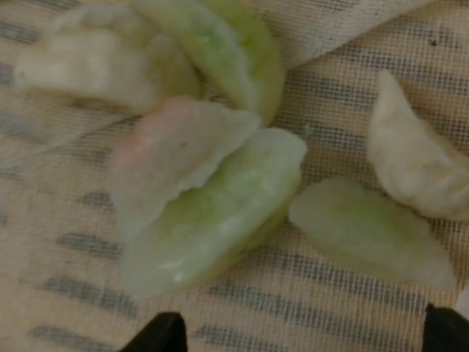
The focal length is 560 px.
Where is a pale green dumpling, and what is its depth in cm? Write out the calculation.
Position in the image: (371, 235)
Opposite edges: (360, 273), (392, 201)
Size in the image = √((392 − 360)² + (273 − 201)²) = 79 px
True size ≈ 2.4 cm
Depth = focal length × true size ÷ size in the image = 560 × 2.4 ÷ 79 = 17.0 cm
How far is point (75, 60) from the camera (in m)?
0.162
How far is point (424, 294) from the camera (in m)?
0.172
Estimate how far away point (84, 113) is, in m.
0.177
